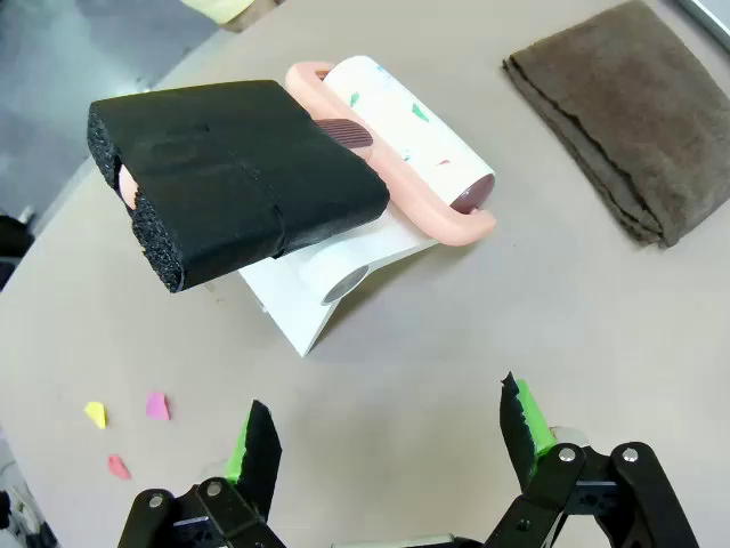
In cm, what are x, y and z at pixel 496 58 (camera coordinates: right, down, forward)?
(8.7, -16.6, 24.9)

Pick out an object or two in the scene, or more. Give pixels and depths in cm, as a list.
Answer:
- lint roller [411,127]: 18.4 cm
- thick black foam grip [240,183]: 11.8 cm
- white stand [331,274]: 15.4 cm

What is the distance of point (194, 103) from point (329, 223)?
6.9cm

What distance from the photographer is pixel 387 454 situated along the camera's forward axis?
233mm

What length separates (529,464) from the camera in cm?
10.3

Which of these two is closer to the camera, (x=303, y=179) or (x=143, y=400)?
(x=303, y=179)

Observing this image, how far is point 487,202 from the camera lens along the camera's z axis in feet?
0.79

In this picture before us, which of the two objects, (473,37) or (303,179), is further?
(473,37)

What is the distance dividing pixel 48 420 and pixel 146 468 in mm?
122

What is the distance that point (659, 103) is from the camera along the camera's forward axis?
0.22 metres

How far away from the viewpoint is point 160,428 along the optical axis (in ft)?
0.84

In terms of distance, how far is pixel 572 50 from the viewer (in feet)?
0.77

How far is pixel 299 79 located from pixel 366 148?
0.186ft

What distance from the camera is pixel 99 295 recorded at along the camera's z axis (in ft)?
0.89

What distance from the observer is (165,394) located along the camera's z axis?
0.26 meters

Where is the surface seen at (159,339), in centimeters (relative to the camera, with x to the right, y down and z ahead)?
(-15.0, 3.1, 26.1)

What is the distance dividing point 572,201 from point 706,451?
0.20 m

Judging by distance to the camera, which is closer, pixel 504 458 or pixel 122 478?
pixel 504 458
